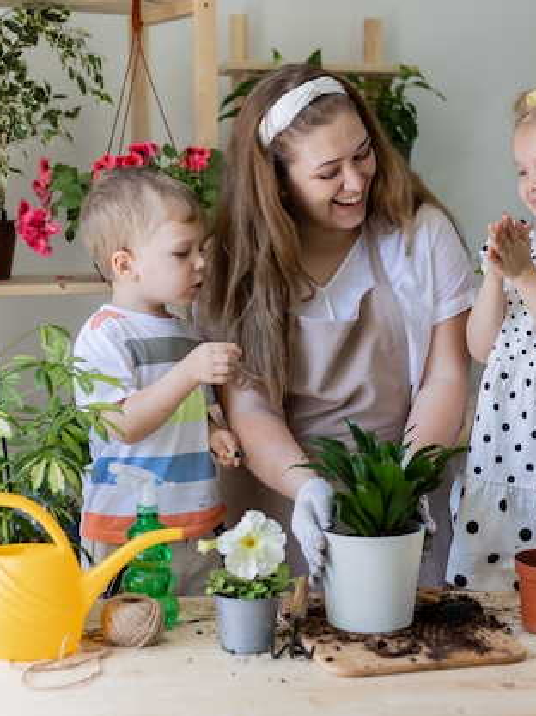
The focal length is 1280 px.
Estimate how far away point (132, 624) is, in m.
1.484
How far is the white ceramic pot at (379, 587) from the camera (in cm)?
151.9
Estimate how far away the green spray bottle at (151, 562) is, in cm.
158.4
